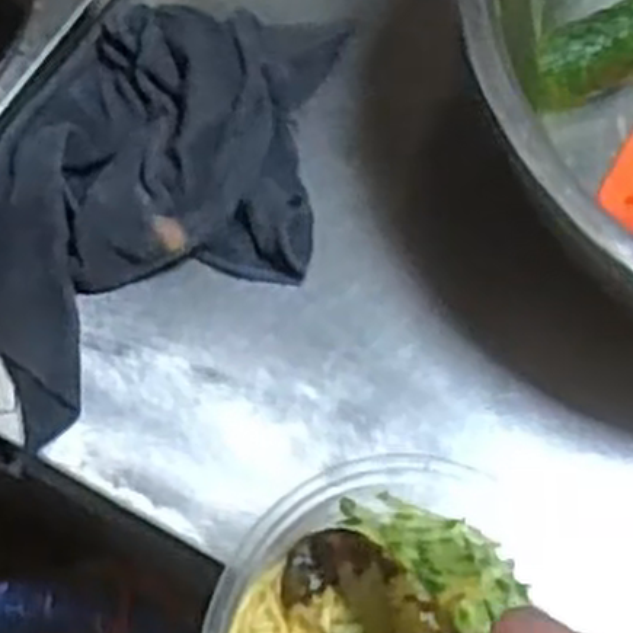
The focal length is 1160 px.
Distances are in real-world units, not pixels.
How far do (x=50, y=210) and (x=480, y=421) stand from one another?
8.62 inches

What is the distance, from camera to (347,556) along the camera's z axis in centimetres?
41.7

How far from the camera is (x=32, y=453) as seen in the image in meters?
0.516

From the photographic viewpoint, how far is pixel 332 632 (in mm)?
420

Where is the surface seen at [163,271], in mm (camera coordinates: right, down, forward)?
(-72, -22, 543)

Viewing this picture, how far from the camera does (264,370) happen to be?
53.0 centimetres

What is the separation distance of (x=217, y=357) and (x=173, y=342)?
2.2 cm

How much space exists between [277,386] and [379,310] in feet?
0.199

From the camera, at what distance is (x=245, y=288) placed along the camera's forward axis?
54.2 centimetres

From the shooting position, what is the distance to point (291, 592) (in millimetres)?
420

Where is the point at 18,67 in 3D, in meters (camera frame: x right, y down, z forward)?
(-0.146, -0.122, 0.554)

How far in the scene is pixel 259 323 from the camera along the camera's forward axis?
0.537 metres

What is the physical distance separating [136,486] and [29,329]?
0.291 ft

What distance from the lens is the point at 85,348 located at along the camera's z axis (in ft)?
1.745

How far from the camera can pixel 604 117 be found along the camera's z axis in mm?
587

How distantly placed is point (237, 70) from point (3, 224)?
134mm

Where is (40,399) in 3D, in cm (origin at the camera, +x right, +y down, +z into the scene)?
(-12.6, 3.7, 52.5)
